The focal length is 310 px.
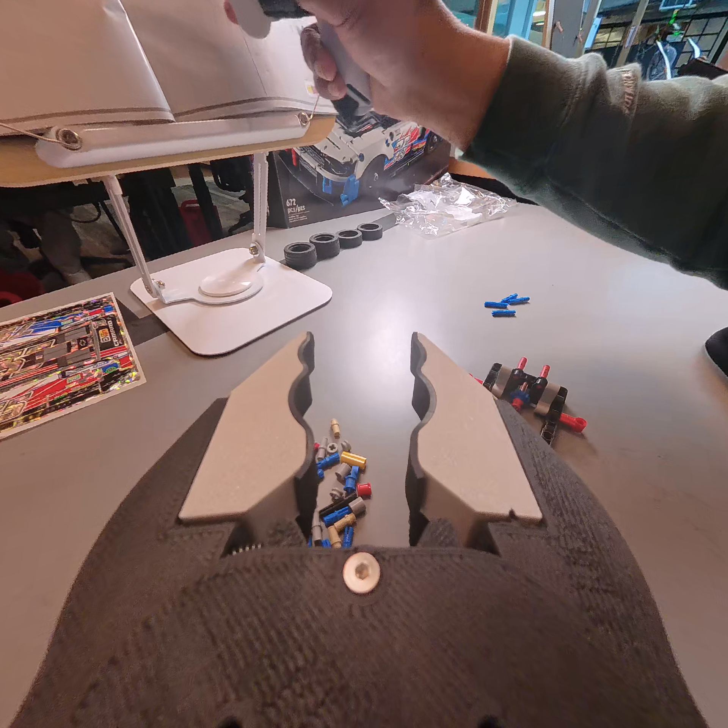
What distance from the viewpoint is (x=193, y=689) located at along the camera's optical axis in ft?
0.128

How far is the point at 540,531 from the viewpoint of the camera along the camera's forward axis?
0.197 feet

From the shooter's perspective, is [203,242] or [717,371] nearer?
[717,371]

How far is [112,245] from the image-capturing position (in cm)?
209.3

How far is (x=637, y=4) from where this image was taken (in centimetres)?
402.1

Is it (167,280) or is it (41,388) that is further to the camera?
(167,280)

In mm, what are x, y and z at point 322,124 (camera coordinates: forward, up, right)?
(333, 261, -45)

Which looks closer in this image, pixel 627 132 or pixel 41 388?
pixel 627 132

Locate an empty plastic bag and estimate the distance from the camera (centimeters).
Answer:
(445, 204), 56.9 centimeters

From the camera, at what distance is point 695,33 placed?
144.28 inches

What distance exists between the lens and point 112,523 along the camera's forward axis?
0.198 ft

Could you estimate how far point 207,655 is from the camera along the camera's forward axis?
0.042m

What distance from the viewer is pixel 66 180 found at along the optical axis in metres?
0.207

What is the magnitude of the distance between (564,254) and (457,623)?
519 mm

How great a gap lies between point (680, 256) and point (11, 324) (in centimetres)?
61.3

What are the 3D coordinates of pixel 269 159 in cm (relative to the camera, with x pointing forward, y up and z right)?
(47.9, 32.0, -14.9)

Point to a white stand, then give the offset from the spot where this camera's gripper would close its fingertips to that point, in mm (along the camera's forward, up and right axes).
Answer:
(232,299), offset (192, 58, -148)

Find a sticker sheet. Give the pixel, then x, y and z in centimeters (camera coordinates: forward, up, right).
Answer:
[59, 358], at (28.5, 0.5, -28.4)

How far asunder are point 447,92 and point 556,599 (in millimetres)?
266

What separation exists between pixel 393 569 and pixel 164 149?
11.96 inches
